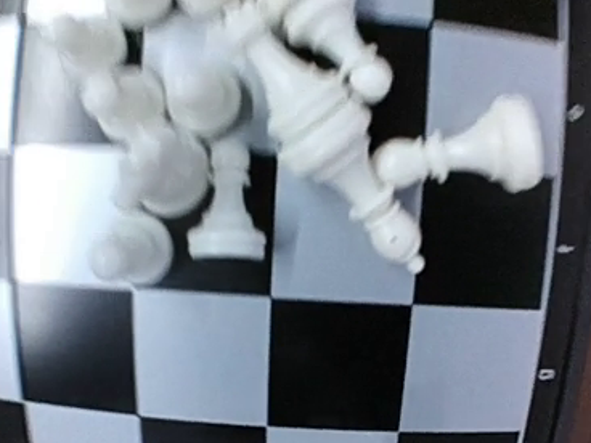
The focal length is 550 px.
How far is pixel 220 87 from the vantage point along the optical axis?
0.113 meters

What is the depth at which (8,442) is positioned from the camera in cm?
12.5

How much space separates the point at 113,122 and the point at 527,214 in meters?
0.094

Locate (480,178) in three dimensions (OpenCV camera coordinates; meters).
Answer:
(0.041, -0.010, 0.116)

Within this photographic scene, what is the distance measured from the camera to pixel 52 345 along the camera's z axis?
12.2 centimetres

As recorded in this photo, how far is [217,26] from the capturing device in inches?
4.51

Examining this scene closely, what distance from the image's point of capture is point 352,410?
121 mm

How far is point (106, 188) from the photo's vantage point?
0.118 metres

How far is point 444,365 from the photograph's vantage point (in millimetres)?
120

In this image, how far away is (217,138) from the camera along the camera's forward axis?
11.6 cm

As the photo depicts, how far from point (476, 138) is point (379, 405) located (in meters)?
0.064

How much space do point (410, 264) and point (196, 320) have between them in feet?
0.160

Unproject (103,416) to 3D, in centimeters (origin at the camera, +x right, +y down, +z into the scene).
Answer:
(-4.8, 4.7, 12.3)

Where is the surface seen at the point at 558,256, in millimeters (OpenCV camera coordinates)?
(61, 7, 117)

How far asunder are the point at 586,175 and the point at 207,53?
91 mm

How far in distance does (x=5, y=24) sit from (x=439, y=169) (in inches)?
4.20

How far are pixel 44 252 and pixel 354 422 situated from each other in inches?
3.29

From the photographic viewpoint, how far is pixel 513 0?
4.42 inches
